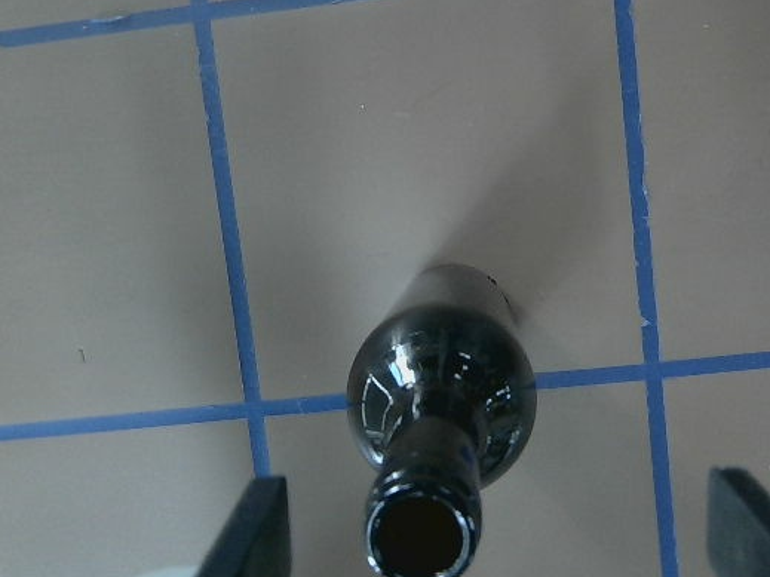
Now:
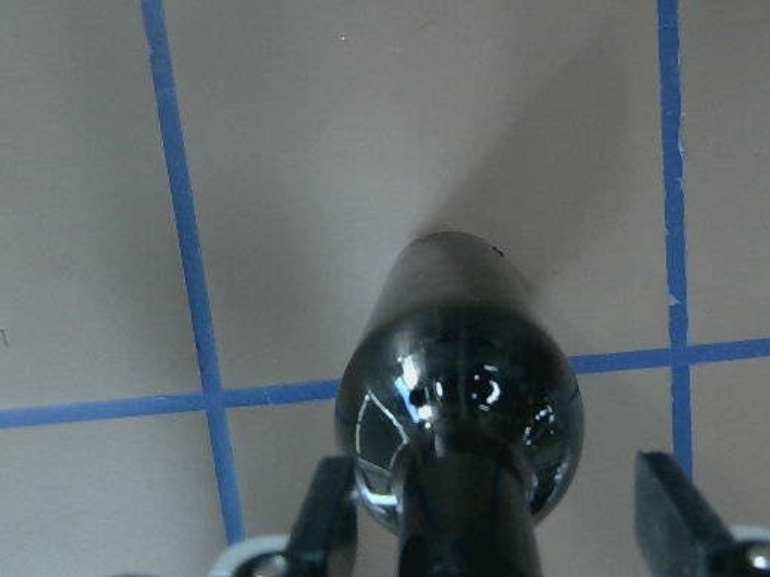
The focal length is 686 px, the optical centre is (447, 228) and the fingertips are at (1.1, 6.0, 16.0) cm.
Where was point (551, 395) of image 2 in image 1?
[510, 380]
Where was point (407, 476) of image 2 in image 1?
[392, 430]
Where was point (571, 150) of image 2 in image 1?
[552, 194]
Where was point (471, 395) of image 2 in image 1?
[451, 373]
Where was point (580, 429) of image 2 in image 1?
[533, 410]
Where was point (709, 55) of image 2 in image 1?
[666, 114]
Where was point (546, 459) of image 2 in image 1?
[501, 424]
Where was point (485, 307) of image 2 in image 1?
[463, 311]
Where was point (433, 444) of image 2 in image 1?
[413, 400]
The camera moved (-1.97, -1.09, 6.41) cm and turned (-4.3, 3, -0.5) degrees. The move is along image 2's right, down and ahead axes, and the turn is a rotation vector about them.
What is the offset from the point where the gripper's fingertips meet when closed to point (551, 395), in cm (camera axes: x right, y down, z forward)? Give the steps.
Same point in image 1: (510, 380)
Lens distortion: small
Without the rotation = (510, 380) rotated by (4.3, -3, 0.5) degrees = (472, 327)
Parallax in x = 472 - 551 = -79 px
Pixels from centre = 472 - 447 = 25 px
Depth = (focal length * move right - pixels from centre * move ahead) / parallax = (686 * (-1.97) - 25 * 6.41) / (-79) = (-1351.42 - 160.25) / (-79) = -1511.67 / (-79) = 19.1 cm
Right of the camera = (x - centre x) * depth / focal length = (551 - 447) * 19.1 / 686 = 2.9 cm
Down from the camera = (y - centre y) * depth / focal length = (395 - 228) * 19.1 / 686 = 4.6 cm
From the fingertips = (right, down, depth) - fingertips = (2.9, 4.6, 19.1) - (1.1, 6.0, 16.0) = (1.8, -1.4, 3.1) cm
Between the fingers? no
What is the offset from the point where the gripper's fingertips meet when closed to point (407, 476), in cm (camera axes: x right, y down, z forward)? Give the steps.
Same point in image 1: (392, 430)
Lens distortion: small
Without the rotation = (392, 430) rotated by (4.3, -3, 0.5) degrees = (356, 375)
Parallax in y = 375 - 476 = -101 px
Pixels from centre = 375 - 228 = 147 px
Depth = (focal length * move down - pixels from centre * move ahead) / parallax = (686 * (-1.09) - 147 * 6.41) / (-101) = (-747.74 - 942.27) / (-101) = -1690.01 / (-101) = 16.7 cm
Right of the camera = (x - centre x) * depth / focal length = (407 - 447) * 16.7 / 686 = -1.0 cm
Down from the camera = (y - centre y) * depth / focal length = (476 - 228) * 16.7 / 686 = 6.0 cm
From the fingertips = (right, down, depth) - fingertips = (-1.0, 6.0, 16.7) - (1.1, 6.0, 16.0) = (-2.1, 0.0, 0.7) cm
Between the fingers? maybe
